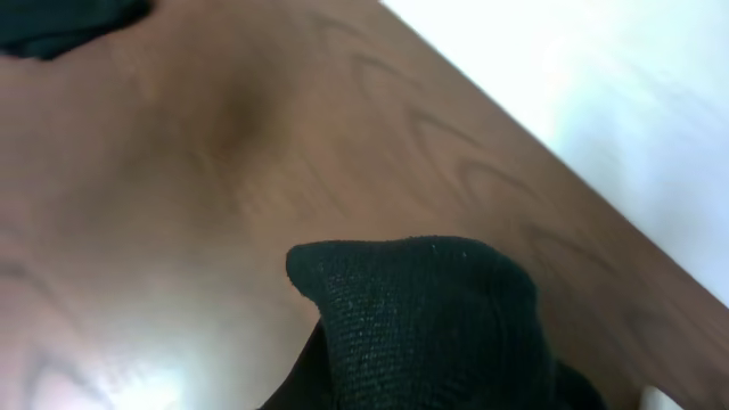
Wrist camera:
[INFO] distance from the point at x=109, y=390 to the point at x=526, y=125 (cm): 53.4
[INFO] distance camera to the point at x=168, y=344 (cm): 35.0
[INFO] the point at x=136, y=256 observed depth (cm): 37.9
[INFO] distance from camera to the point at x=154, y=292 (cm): 36.7
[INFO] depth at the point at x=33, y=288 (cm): 36.0
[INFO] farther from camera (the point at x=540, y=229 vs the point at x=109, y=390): point at x=540, y=229
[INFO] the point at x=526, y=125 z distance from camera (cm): 47.0
